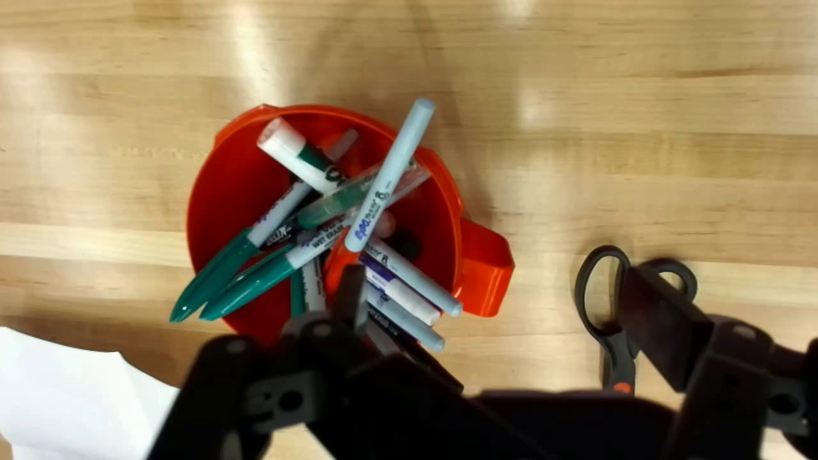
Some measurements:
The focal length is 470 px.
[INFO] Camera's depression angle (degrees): 70
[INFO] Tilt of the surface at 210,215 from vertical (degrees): 22
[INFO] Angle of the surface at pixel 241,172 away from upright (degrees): 32
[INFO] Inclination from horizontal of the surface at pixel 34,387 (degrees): 9
